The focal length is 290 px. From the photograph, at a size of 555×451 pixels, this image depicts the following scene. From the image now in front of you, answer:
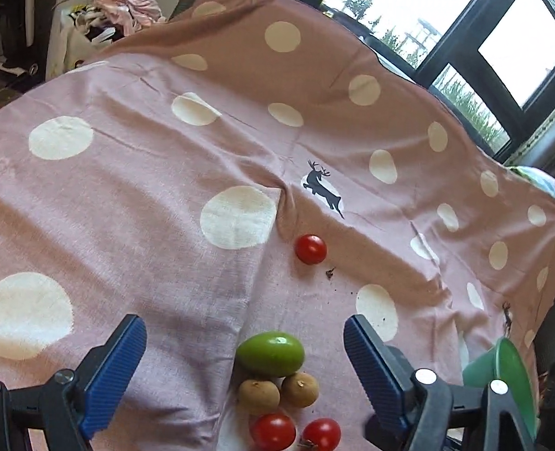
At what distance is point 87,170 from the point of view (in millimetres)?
202

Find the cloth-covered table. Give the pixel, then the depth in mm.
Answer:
(110, 199), 199 mm

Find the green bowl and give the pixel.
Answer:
[515,373]

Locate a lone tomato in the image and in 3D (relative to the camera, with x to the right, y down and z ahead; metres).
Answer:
(311, 249), at (0.032, 0.022, 0.266)

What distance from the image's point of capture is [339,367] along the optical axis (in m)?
0.22

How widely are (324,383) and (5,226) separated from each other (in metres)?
0.27

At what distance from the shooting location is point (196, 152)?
274mm

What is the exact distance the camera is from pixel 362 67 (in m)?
0.48

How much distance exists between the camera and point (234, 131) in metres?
0.33

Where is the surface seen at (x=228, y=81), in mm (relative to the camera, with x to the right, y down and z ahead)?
(-80, -257, 451)

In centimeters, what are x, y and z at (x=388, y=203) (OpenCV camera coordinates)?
(18.6, -3.9, 44.8)

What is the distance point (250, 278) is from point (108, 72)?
341 mm

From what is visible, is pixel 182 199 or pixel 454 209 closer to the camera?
pixel 182 199

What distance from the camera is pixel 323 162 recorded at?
0.42 metres

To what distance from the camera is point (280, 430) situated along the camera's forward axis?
5.48 inches

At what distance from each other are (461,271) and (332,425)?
0.46 metres

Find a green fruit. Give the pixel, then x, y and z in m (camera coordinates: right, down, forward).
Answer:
(271, 353), at (-0.002, 0.081, 0.167)

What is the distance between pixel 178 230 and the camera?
8.34 inches

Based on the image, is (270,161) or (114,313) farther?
(270,161)

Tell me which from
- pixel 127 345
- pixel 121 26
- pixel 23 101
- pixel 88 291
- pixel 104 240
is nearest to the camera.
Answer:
pixel 127 345

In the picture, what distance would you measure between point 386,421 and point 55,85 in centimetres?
42.5
